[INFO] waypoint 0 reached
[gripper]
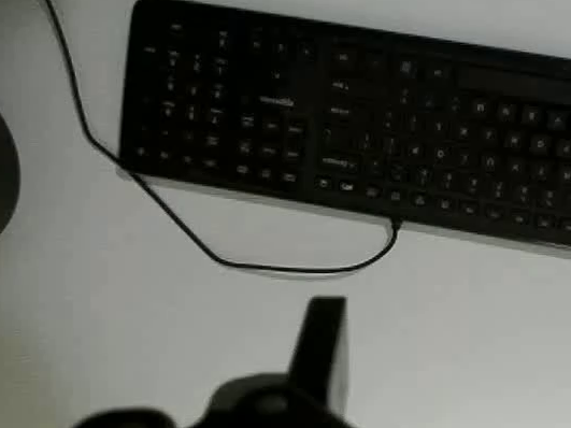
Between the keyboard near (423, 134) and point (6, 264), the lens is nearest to the keyboard near (423, 134).
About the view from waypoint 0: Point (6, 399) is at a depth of 30.6in.
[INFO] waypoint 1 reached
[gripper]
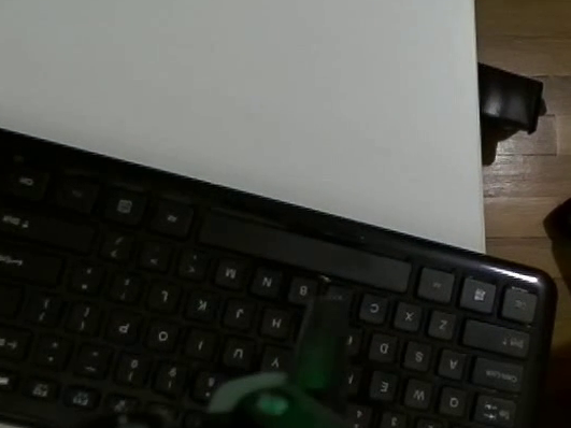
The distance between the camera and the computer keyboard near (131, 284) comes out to 16.1in.
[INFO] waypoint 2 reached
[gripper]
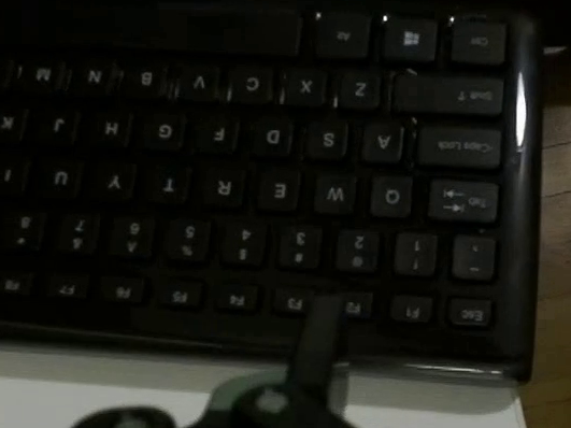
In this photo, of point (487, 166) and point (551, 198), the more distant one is point (551, 198).
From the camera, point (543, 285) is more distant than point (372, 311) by 28.6in.
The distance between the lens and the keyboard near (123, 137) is 11.3in.
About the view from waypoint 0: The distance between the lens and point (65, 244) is 28.3in.
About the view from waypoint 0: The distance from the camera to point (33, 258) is 28.8in.
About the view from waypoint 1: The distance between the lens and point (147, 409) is 15.8in.
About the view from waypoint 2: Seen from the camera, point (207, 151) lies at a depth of 11.0in.
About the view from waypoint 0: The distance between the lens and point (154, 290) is 27.7in.
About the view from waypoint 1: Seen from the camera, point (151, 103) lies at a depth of 17.3in.
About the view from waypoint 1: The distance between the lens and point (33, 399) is 15.8in.
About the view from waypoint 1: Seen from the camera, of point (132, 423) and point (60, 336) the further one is point (60, 336).
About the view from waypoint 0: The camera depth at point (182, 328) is 27.7in.
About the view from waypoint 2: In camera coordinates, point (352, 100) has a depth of 10.8in.
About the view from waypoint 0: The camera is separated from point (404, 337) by 25.4in.
